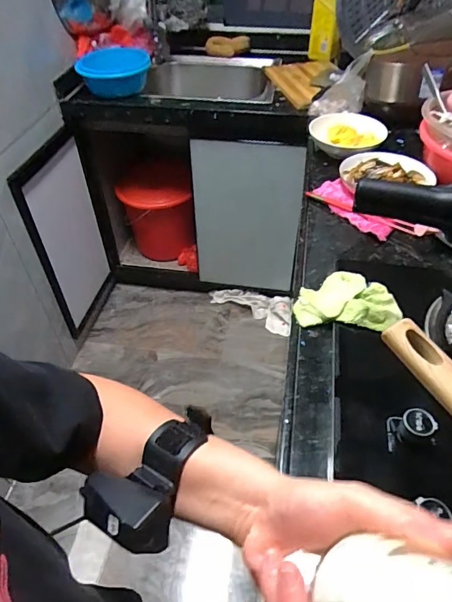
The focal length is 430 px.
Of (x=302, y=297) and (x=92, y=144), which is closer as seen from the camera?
(x=302, y=297)

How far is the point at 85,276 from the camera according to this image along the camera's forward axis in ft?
5.844

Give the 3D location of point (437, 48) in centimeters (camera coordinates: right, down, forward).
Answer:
(48.4, -58.1, 99.2)

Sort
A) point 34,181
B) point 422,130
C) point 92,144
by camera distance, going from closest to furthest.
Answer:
point 422,130 < point 34,181 < point 92,144

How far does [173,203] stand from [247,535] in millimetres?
1429

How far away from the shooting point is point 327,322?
2.186ft

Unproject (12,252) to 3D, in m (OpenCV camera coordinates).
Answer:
(-0.567, -0.130, 1.150)

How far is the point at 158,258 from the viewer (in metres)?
1.785

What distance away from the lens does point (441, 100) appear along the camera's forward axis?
94.1 cm

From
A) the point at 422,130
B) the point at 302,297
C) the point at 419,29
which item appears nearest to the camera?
the point at 302,297

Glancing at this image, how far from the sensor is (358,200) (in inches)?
20.79

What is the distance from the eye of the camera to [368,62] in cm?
107.4

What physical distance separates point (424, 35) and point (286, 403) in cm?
96.1

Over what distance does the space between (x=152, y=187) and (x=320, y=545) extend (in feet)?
4.649

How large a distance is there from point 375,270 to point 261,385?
86.2cm

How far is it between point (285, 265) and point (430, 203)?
1231 millimetres

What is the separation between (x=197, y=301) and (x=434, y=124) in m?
1.118

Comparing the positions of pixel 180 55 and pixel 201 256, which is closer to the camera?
pixel 180 55

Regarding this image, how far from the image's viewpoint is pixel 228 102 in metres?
1.217

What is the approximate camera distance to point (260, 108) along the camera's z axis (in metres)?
1.218

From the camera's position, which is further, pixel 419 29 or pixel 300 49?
pixel 300 49

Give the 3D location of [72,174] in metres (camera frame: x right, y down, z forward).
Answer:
(-0.520, -0.427, 1.461)

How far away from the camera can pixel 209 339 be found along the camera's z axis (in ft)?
5.469
